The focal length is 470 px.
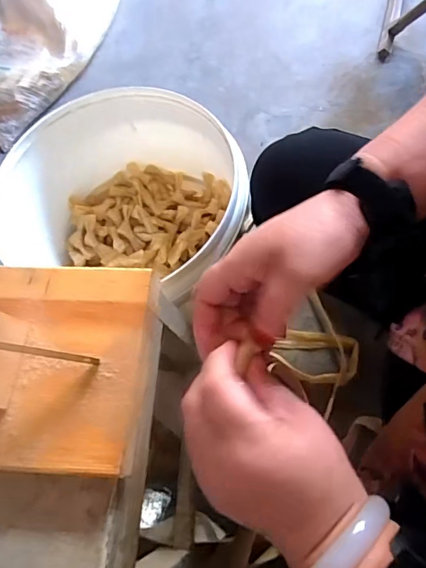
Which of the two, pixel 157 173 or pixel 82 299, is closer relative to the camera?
pixel 82 299

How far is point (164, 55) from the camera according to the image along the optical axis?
1071 millimetres

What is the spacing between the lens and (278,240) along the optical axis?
29.1 cm

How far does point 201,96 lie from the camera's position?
3.239ft

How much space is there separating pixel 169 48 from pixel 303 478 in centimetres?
106.2

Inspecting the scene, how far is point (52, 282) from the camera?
392mm

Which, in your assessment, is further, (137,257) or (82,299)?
(137,257)

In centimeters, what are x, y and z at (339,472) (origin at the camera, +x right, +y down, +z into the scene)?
(7.5, 10.3, 28.6)

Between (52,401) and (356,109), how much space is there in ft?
2.706

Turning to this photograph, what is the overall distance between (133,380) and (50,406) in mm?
59

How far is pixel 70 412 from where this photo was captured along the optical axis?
0.360m

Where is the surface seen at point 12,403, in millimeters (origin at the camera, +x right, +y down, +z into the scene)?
(-133, 75, 368)

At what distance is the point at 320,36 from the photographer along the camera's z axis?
3.357 ft

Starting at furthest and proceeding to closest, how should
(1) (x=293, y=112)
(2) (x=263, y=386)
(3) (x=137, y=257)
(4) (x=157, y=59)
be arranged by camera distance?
(4) (x=157, y=59)
(1) (x=293, y=112)
(3) (x=137, y=257)
(2) (x=263, y=386)

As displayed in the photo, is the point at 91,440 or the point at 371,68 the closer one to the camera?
the point at 91,440

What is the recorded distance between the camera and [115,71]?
1.058 meters

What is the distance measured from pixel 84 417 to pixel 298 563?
16.3 cm

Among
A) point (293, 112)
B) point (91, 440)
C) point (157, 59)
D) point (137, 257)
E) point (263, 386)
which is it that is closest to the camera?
point (263, 386)

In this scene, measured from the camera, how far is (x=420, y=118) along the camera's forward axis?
11.85 inches

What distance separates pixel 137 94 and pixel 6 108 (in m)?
0.573

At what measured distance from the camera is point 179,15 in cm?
110.9

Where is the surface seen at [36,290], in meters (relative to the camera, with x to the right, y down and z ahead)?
(-0.131, -0.001, 0.392)
